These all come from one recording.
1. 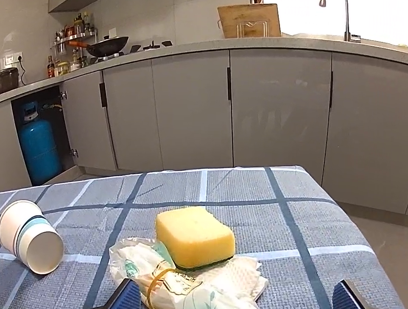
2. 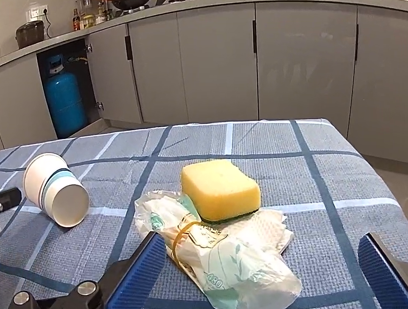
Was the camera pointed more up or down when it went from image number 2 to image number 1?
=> Up.
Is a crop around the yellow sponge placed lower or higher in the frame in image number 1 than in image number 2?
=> Lower.
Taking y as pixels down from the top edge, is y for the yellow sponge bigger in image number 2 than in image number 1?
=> No.
